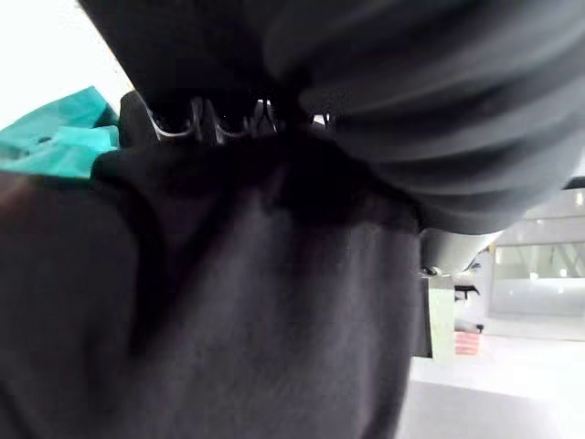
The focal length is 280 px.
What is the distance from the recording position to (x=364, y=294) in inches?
3.20

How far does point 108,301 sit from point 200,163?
1.83 inches

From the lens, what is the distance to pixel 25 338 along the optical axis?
7.0 cm

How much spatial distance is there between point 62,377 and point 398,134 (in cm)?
10.3

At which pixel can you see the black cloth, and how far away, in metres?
(228,320), 0.074 metres

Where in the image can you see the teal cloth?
(55, 143)

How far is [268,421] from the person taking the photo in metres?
0.072

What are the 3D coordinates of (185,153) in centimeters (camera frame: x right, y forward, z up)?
(-3.6, 8.8, 2.4)

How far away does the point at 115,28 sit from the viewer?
0.065m

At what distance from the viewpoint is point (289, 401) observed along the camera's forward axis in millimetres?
73

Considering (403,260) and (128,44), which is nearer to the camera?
(128,44)

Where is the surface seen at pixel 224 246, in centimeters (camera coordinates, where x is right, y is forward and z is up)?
(-2.1, 7.7, -0.5)

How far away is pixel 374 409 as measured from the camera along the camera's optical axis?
8.0cm

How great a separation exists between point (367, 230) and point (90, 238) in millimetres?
82

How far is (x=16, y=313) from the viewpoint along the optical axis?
7.2 centimetres

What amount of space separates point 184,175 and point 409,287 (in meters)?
0.078

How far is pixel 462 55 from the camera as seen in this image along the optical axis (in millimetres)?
68
